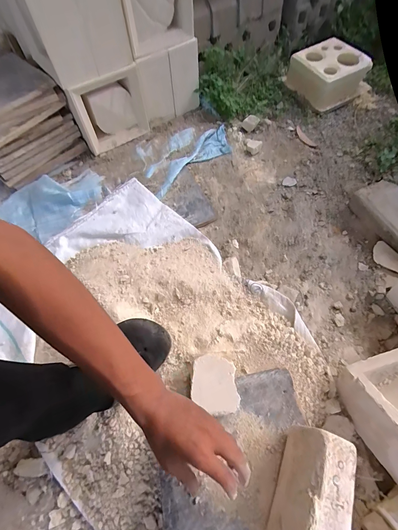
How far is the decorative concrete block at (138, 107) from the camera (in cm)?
84.4
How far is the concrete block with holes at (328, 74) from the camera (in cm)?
104.8
